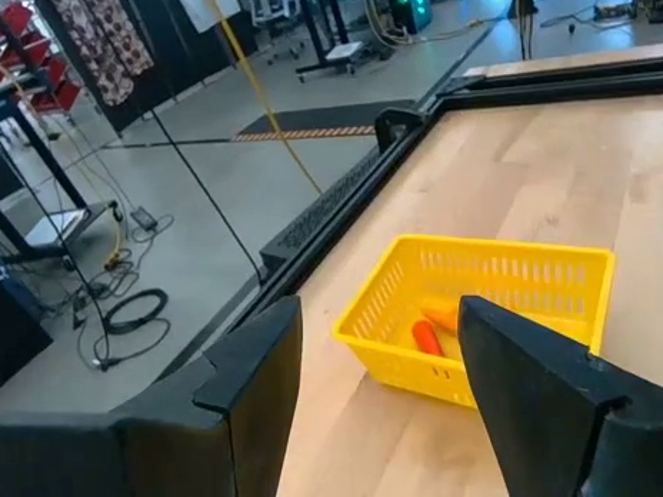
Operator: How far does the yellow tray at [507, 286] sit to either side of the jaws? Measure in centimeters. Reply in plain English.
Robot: Roughly 11.0cm right for the yellow tray at [507, 286].
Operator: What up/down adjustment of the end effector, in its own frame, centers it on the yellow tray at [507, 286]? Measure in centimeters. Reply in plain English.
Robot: You'd move 8.6cm down.
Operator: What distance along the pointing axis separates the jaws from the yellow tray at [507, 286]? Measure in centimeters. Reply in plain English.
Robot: 20.5cm ahead.
